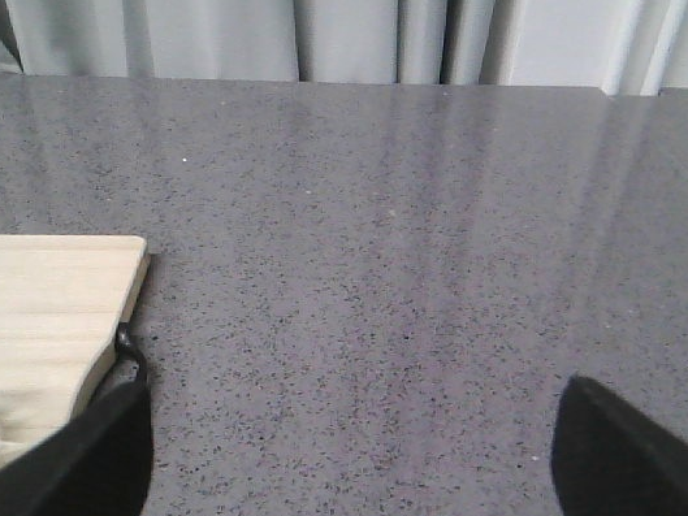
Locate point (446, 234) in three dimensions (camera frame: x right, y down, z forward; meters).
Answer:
(0.078, -0.018, 0.482)

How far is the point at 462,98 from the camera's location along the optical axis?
70.3 cm

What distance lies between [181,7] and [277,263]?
38.4 cm

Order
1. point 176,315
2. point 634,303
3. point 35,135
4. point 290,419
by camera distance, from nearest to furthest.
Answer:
point 290,419, point 176,315, point 634,303, point 35,135

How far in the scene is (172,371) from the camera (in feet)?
1.180

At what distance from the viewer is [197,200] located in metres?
0.507

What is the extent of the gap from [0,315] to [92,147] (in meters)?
0.246

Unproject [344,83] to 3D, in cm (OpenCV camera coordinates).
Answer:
(0.0, -19.8, 72.3)

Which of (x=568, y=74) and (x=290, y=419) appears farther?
(x=568, y=74)

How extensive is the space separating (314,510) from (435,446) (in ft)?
0.229

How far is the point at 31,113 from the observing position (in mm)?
620

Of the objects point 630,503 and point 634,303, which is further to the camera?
point 634,303

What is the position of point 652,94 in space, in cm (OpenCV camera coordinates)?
(36.2, -19.2, 74.1)

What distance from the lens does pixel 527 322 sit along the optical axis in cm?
40.3

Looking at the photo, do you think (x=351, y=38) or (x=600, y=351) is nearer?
(x=600, y=351)

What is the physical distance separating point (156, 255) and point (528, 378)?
0.850ft

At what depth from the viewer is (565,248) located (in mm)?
472

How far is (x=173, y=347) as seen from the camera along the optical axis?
0.374 meters

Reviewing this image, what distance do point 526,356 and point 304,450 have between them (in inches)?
5.73

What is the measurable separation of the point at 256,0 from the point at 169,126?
172mm

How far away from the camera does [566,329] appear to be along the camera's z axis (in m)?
0.399

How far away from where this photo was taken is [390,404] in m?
0.345

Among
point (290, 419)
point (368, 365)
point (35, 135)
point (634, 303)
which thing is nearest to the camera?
point (290, 419)
